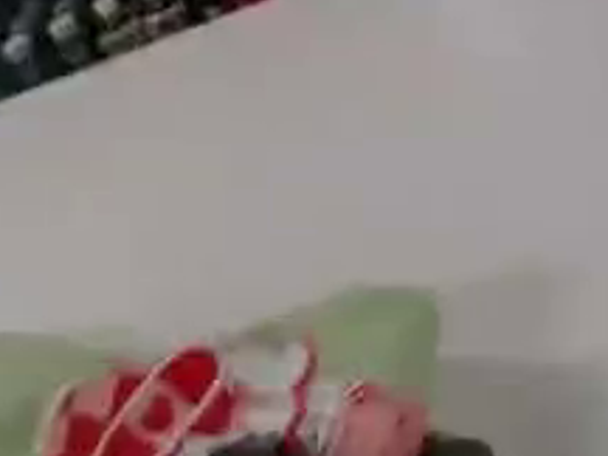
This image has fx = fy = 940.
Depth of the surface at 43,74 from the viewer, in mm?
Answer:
1301 mm
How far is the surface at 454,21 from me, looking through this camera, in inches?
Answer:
15.5 in
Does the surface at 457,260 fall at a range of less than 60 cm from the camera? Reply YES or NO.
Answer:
YES
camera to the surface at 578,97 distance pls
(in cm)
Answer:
31.9 cm
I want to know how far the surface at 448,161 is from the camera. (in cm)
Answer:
32.0 cm
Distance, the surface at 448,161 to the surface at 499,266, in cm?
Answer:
5.9 cm
